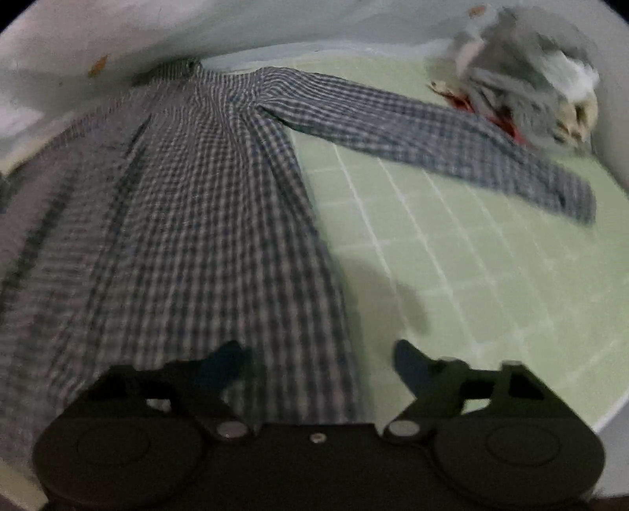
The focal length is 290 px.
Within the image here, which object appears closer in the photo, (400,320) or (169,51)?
(400,320)

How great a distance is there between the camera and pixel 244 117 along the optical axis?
27.5 cm

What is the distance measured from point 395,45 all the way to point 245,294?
0.653m

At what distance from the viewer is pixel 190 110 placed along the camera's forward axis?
0.332m

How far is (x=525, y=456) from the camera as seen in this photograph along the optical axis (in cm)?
3.8

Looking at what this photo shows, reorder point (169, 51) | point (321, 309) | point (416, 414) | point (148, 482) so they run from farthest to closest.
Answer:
point (169, 51)
point (321, 309)
point (416, 414)
point (148, 482)

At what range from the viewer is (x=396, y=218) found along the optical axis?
8.61 inches

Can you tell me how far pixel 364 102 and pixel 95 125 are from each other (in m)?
0.455

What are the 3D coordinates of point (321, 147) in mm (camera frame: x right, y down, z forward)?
(3, -127, 281)

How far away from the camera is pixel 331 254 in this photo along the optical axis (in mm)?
196

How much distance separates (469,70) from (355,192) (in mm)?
321

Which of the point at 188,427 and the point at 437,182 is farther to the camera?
the point at 437,182

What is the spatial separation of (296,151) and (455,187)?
0.159 metres

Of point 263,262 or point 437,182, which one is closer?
point 263,262

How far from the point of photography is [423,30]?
1.530 feet

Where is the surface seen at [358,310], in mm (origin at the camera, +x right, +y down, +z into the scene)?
(23, 23, 169)

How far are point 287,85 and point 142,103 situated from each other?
26.6cm

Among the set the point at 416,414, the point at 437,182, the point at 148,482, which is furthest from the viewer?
the point at 437,182

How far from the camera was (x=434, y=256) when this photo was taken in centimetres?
19.7

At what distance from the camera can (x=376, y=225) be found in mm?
214

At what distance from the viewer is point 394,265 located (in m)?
0.191

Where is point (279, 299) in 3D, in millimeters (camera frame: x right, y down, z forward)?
(-23, 16, 167)
